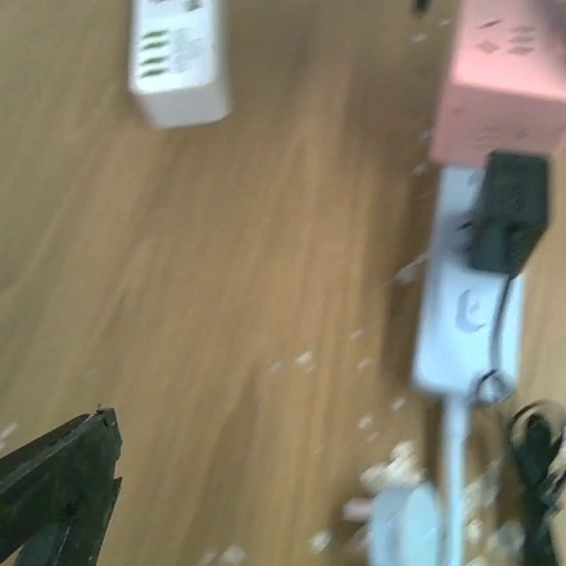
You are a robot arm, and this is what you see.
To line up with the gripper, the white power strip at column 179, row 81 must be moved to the right in this image.
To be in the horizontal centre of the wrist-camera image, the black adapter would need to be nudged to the left.
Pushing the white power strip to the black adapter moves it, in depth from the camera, closer
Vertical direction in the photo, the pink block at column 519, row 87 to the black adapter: down.
